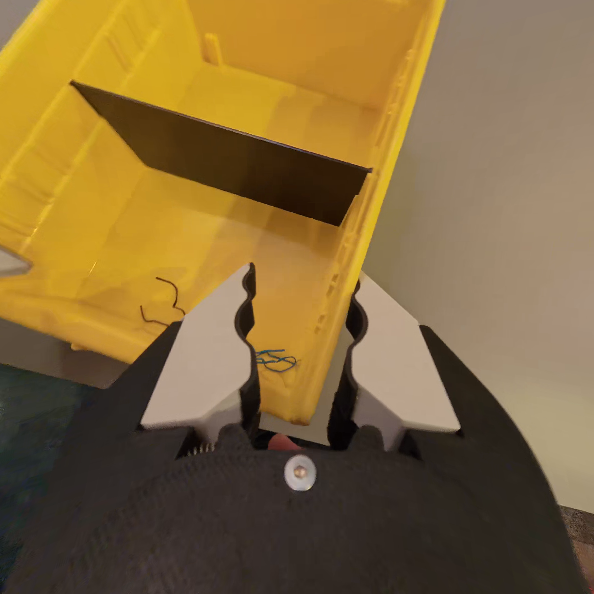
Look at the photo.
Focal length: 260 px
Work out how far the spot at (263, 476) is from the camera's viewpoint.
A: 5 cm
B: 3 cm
A
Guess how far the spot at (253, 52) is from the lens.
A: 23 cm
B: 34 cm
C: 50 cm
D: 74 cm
A
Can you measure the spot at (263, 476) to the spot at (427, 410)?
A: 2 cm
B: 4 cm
B
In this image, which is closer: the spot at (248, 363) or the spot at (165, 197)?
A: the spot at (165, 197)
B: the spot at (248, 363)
B
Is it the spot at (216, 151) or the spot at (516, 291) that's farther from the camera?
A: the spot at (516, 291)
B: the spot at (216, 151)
A
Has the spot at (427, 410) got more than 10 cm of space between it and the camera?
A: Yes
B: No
B
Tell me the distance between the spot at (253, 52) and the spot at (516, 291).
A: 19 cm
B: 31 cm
B
